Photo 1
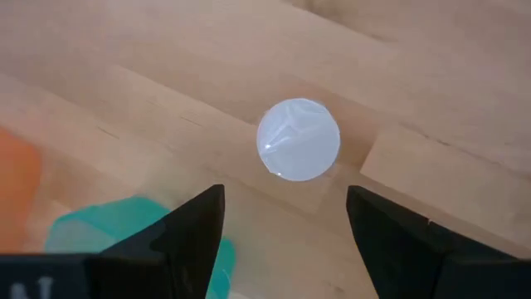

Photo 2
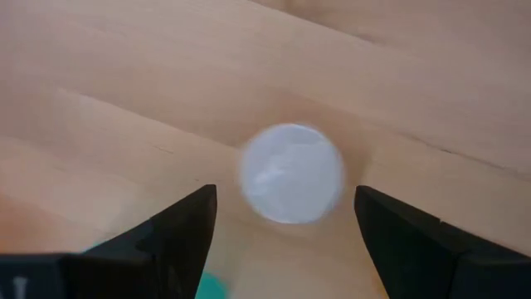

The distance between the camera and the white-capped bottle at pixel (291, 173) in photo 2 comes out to twelve centimetres.
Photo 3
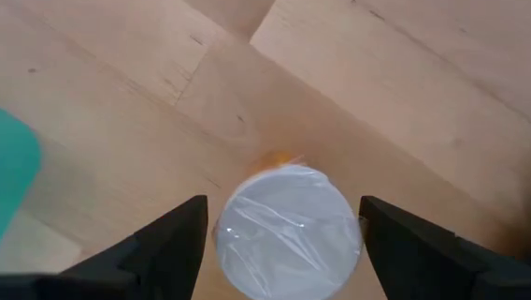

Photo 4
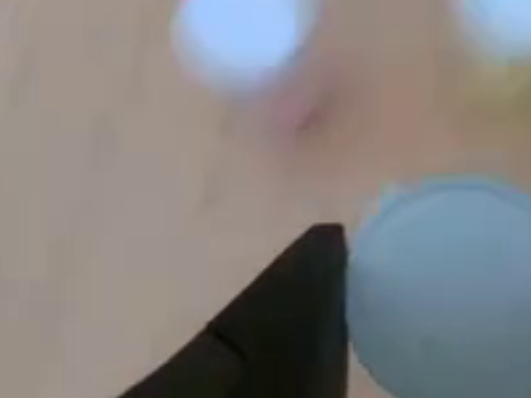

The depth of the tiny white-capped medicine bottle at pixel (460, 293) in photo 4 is nine centimetres.
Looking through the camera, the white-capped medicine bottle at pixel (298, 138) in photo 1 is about fifteen centimetres away.
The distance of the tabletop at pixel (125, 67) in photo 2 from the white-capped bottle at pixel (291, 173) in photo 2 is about fourteen centimetres.
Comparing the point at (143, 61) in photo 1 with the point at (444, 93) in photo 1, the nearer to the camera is the point at (444, 93) in photo 1.
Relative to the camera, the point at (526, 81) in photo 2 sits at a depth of seventeen centimetres.
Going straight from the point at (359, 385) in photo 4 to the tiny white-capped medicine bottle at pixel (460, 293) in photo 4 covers fourteen centimetres.
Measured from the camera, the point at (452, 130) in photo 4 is twenty-three centimetres away.
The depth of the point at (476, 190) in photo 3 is sixteen centimetres.
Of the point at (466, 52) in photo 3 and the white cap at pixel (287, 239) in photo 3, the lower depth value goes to the white cap at pixel (287, 239) in photo 3.
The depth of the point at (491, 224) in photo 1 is twenty centimetres.
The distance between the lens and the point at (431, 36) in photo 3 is fifteen centimetres.
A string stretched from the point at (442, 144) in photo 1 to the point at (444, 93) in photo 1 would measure four centimetres.
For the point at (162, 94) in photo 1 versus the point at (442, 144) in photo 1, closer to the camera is the point at (442, 144) in photo 1.
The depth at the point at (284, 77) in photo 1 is twenty-one centimetres.
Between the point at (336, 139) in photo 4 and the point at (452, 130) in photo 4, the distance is three centimetres.
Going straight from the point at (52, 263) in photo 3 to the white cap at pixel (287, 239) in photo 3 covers fifteen centimetres.
